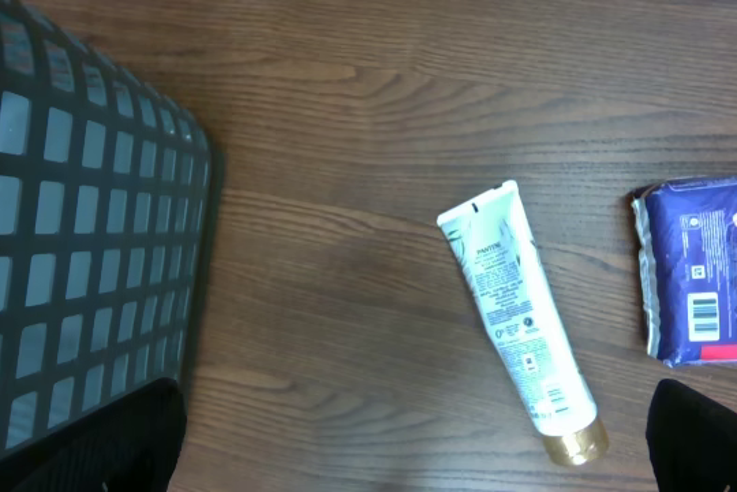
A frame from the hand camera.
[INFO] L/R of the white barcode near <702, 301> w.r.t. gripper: right
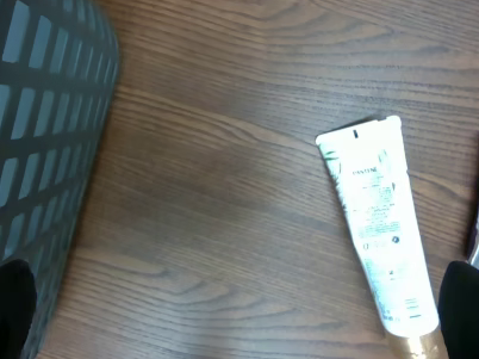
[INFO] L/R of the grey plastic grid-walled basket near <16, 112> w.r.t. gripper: left
